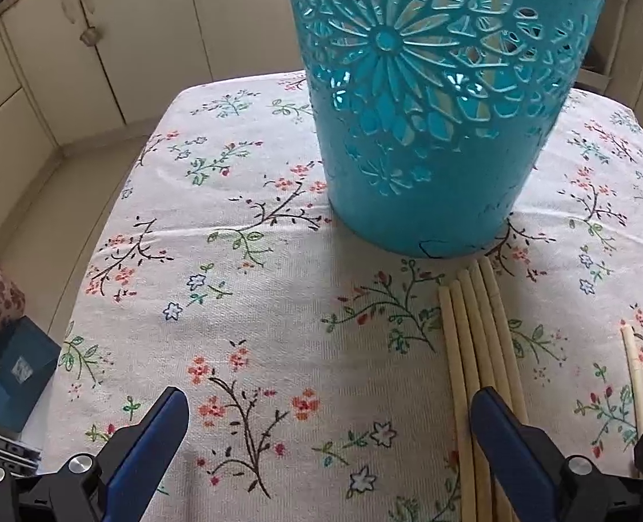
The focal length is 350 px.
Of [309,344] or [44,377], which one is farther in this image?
[44,377]

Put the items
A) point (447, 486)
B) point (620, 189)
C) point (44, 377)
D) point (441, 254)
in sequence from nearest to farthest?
point (447, 486), point (441, 254), point (620, 189), point (44, 377)

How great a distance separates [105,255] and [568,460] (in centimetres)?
21.9

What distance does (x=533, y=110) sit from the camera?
3.57 inches

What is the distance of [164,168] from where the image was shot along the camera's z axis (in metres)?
0.214

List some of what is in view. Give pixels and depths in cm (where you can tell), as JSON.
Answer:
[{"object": "blue box", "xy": [16, 366]}, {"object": "teal cut-out bucket", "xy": [439, 92], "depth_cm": 8.9}, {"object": "floral tablecloth", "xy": [273, 321], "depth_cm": 14.2}]

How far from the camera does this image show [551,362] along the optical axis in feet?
0.393

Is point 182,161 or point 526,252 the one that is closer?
point 526,252

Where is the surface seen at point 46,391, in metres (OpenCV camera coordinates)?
(-0.600, 0.265, 0.550)

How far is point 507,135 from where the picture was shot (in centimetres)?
9.8

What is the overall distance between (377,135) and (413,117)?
0.016 m

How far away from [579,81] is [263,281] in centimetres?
93.6

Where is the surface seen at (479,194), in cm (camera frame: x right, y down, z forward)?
(6.0, -2.6, 12.2)

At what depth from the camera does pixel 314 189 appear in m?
0.191

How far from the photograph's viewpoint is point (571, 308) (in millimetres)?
134

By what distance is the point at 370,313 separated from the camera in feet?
0.463

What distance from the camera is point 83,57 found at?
2.657 feet

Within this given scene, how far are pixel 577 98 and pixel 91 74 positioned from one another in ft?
4.184
